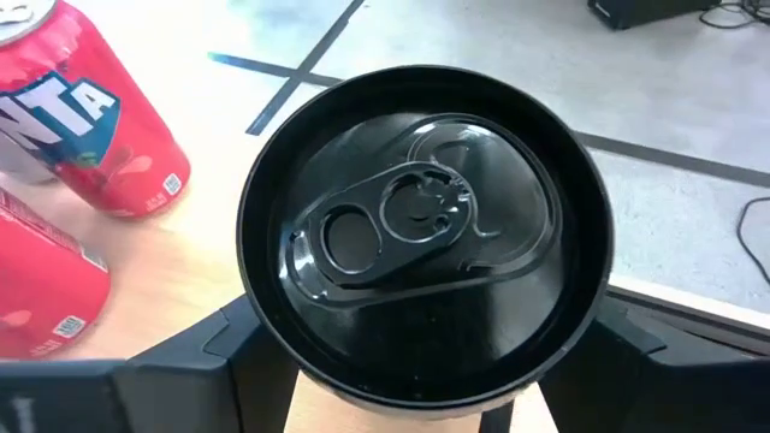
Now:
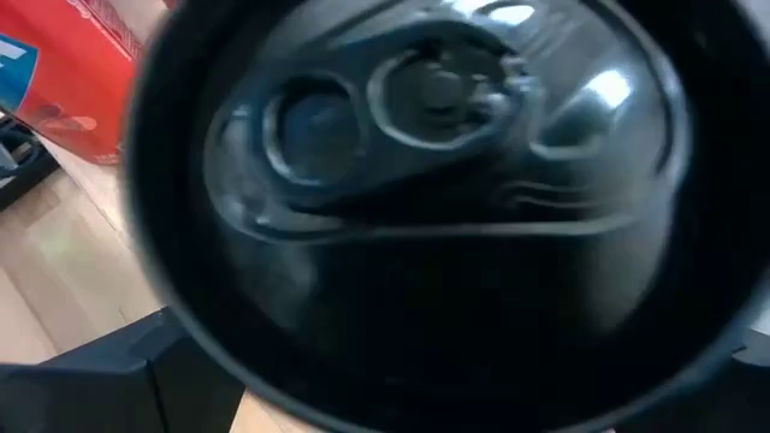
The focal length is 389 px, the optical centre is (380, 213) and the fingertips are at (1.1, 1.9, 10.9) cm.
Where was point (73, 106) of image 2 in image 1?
[5, 305]
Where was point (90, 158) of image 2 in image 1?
[22, 353]
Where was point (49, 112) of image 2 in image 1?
out of view
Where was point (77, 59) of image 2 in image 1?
[4, 260]
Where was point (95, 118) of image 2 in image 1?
[30, 310]
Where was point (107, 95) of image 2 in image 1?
[39, 283]
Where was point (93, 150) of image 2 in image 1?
[25, 344]
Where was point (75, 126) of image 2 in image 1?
[4, 325]
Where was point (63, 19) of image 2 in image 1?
out of view
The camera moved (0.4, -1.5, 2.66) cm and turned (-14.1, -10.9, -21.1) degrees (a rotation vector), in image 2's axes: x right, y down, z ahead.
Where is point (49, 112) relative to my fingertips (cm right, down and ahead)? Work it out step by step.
Match in image 1: out of view, so can't triangulate
Estimated depth ≈ 15.8 cm
Right of the camera ≈ -13.6 cm
Down from the camera ≈ -4.2 cm
From the fingertips = (right, down, depth) - fingertips = (-13.6, -4.2, 15.8) - (1.1, 1.9, 10.9) = (-14.7, -6.1, 4.9) cm
Would closing now pinch that exact spot? no
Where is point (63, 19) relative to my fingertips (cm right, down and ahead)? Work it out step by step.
Match in image 1: out of view, so can't triangulate
Estimated depth ≈ 14.0 cm
Right of the camera ≈ -11.6 cm
Down from the camera ≈ -7.1 cm
From the fingertips = (right, down, depth) - fingertips = (-11.6, -7.1, 14.0) - (1.1, 1.9, 10.9) = (-12.7, -9.0, 3.1) cm
Would closing now pinch that exact spot? no
